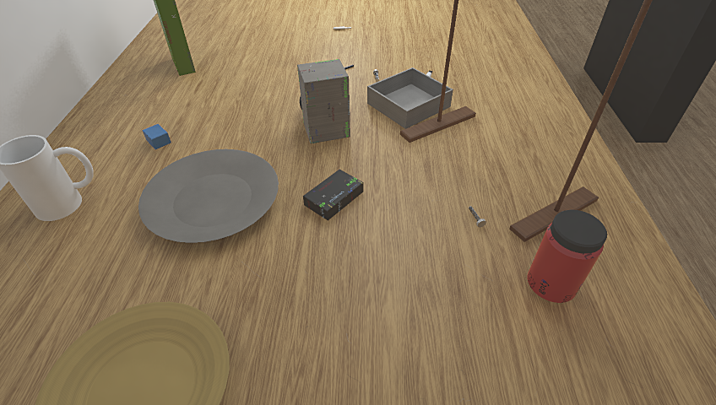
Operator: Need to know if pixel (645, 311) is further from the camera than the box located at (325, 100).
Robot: No
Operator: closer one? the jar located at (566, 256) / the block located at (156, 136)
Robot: The jar
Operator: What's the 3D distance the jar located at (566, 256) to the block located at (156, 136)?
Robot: About 27.1 in
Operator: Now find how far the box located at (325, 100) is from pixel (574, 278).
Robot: About 18.5 in
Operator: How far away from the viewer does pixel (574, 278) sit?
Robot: About 20.5 in
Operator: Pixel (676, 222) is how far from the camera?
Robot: About 72.3 in
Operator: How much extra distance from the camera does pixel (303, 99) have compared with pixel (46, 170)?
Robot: About 5.8 in
